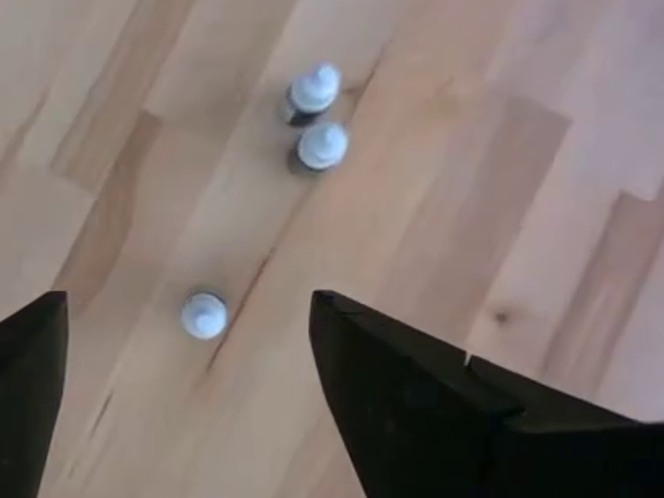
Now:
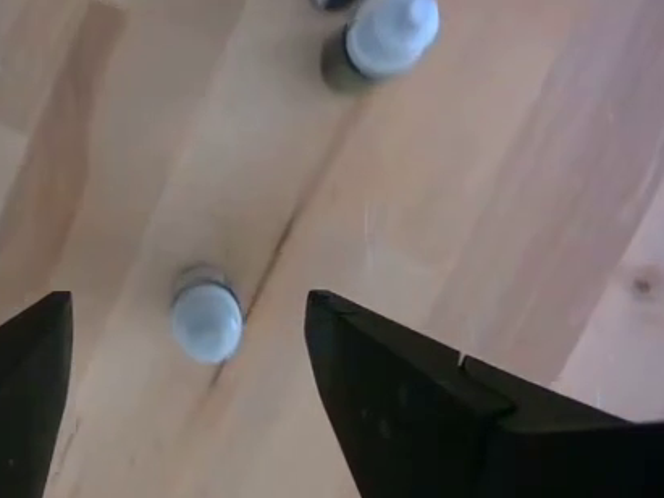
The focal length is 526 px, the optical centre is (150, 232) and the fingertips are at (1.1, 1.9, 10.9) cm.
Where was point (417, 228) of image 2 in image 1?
[349, 270]
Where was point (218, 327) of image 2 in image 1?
[213, 325]
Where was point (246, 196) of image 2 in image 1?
[236, 241]
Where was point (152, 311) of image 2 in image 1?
[169, 314]
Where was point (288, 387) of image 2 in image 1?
[263, 373]
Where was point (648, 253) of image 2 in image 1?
[505, 295]
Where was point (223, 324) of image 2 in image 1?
[217, 323]
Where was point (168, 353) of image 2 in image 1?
[179, 344]
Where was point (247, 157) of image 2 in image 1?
[238, 216]
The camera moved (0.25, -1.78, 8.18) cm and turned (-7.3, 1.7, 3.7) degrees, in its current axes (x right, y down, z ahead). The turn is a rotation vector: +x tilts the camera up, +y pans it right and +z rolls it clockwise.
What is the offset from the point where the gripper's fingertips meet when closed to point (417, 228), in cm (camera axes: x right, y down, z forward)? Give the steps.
Match in image 1: (349, 270)
Lens distortion: small
With the camera's turn undone = (349, 270) rotated by (7.3, -1.7, -3.7) degrees = (331, 191)
Parallax in x = 331 - 417 = -86 px
Pixels from centre = 331 - 150 = 181 px
Depth = (focal length * move right - pixels from centre * move ahead) / parallax = (526 * 0.25 - 181 * 8.18) / (-86) = (131.5 - 1480.58) / (-86) = -1349.08 / (-86) = 15.7 cm
Right of the camera = (x - centre x) * depth / focal length = (417 - 150) * 15.7 / 526 = 8.0 cm
Down from the camera = (y - centre y) * depth / focal length = (228 - 232) * 15.7 / 526 = -0.1 cm
Offset = (right, down, depth) - fingertips = (8.0, -0.1, 15.7) - (1.1, 1.9, 10.9) = (6.9, -2.0, 4.8) cm
Would closing now pinch that exact spot? no
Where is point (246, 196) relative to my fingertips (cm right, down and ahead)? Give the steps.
Match in image 1: (236, 241)
Lens distortion: small
With the camera's turn undone = (236, 241) rotated by (7.3, -1.7, -3.7) degrees = (219, 169)
Parallax in x = 219 - 246 = -27 px
Pixels from centre = 219 - 150 = 69 px
Depth = (focal length * move right - pixels from centre * move ahead) / parallax = (526 * 0.25 - 69 * 8.18) / (-27) = (131.5 - 564.42) / (-27) = -432.92 / (-27) = 16.0 cm
Right of the camera = (x - centre x) * depth / focal length = (246 - 150) * 16.0 / 526 = 2.9 cm
Down from the camera = (y - centre y) * depth / focal length = (196 - 232) * 16.0 / 526 = -1.1 cm
Offset = (right, down, depth) - fingertips = (2.9, -1.1, 16.0) - (1.1, 1.9, 10.9) = (1.8, -3.0, 5.1) cm
Would closing now pinch that exact spot? no
